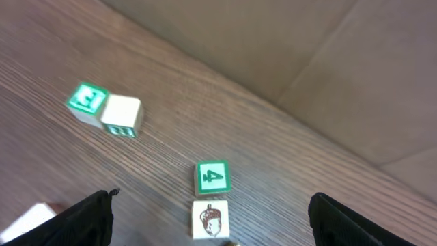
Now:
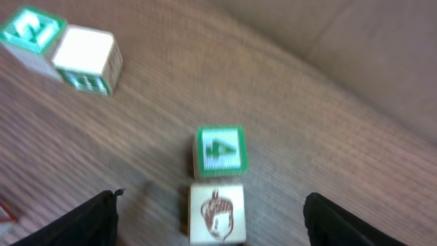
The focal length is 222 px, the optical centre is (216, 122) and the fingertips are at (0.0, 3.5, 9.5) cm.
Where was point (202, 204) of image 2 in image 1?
[201, 213]
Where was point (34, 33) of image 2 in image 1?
[89, 100]
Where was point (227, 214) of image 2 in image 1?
[217, 219]
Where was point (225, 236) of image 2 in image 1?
[216, 233]
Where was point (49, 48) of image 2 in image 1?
[99, 110]
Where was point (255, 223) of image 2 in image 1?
[238, 226]
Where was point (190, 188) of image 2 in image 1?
[192, 203]
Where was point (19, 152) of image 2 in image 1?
[76, 180]
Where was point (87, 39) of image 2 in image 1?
[123, 103]
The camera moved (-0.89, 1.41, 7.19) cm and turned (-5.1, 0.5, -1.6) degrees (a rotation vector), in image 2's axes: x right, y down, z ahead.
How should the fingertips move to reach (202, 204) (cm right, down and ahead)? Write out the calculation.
In image 1: (201, 213)
Lens distortion: small
Without the rotation = (201, 213) rotated by (5.1, -0.5, 1.6) degrees = (197, 190)
Disparity in y = 190 - 204 = -14 px
Pixels from centre = 190 - 122 = 68 px
Depth = (focal length × move down - pixels from centre × move ahead) / disparity = (222 × 1.41 - 68 × 7.19) / (-14) = (313.02 - 488.92) / (-14) = -175.9 / (-14) = 12.6 cm
Right of the camera = (x - centre x) × depth / focal length = (202 - 216) × 12.6 / 222 = -0.8 cm
Down from the camera = (y - centre y) × depth / focal length = (204 - 122) × 12.6 / 222 = 4.7 cm
From the fingertips = (right, down, depth) - fingertips = (-0.8, 4.7, 12.6) - (0.0, 3.5, 9.5) = (-0.8, 1.2, 3.1) cm
Between the fingers? no
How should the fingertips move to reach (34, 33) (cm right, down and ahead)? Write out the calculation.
In image 1: (89, 100)
Lens distortion: small
Without the rotation = (89, 100) rotated by (5.1, -0.5, 1.6) degrees = (86, 76)
Disparity in x = 86 - 34 = 52 px
Pixels from centre = 86 - 216 = -130 px
Depth = (focal length × move right - pixels from centre × move ahead) / disparity = (222 × (-0.89) - (-130) × 7.19) / 52 = (-197.58 - (-934.7)) / 52 = 737.12 / 52 = 14.2 cm
Right of the camera ≈ -11.8 cm
Down from the camera ≈ -5.8 cm
From the fingertips = (right, down, depth) - fingertips = (-11.8, -5.8, 14.2) - (0.0, 3.5, 9.5) = (-11.8, -9.3, 4.7) cm
Between the fingers? no
